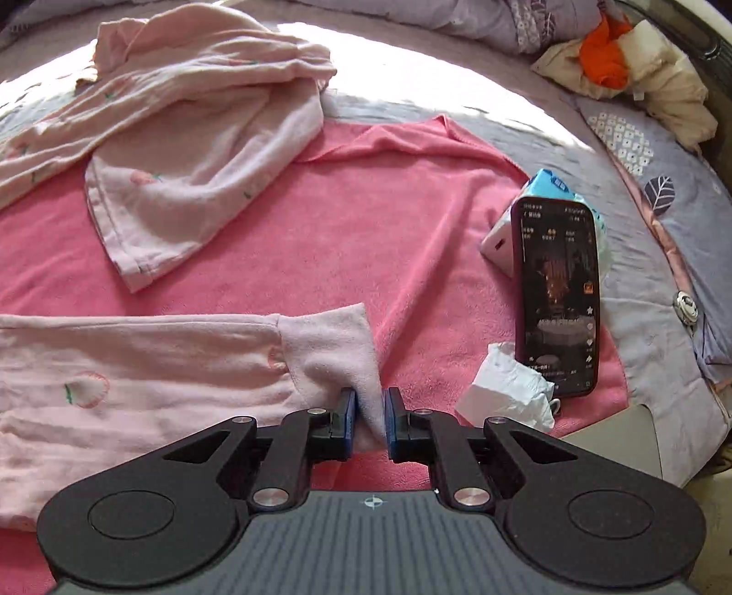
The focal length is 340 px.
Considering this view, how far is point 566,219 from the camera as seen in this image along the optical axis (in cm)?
23.9

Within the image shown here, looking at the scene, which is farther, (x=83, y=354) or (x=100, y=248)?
(x=100, y=248)

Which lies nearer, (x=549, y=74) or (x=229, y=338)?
(x=229, y=338)

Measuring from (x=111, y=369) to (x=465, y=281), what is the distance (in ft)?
0.86

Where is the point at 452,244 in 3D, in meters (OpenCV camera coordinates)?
(0.067, -0.063, 0.282)

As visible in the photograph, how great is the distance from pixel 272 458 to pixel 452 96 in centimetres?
52.7

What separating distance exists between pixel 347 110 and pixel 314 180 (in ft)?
0.46

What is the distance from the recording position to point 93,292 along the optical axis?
0.575ft

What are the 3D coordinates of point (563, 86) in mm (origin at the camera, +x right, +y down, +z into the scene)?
(468, -573, 603)

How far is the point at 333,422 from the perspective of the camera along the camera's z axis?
9.5cm

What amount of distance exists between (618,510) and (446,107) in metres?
0.49

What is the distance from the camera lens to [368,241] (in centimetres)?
26.4

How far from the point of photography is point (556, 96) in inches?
22.69

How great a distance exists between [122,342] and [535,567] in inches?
7.72

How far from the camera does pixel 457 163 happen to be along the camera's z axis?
343 mm

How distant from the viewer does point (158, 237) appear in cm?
20.2

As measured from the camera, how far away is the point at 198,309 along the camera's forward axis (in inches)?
7.83

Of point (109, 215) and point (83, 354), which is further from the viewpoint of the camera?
point (109, 215)

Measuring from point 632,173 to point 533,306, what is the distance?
1.737 ft

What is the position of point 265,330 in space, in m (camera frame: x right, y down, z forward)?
(-0.054, 0.006, 0.163)

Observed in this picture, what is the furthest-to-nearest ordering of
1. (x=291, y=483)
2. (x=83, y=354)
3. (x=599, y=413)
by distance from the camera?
(x=599, y=413)
(x=83, y=354)
(x=291, y=483)

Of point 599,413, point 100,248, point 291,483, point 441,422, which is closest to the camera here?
point 291,483

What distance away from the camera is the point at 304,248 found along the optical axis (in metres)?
0.24
